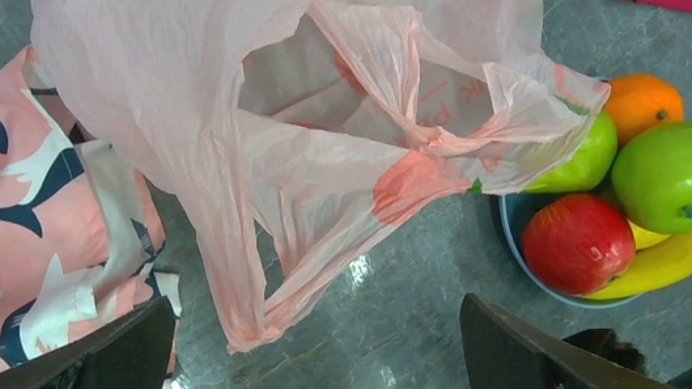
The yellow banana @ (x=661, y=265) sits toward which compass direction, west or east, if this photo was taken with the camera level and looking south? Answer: west
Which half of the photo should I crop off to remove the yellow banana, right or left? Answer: right
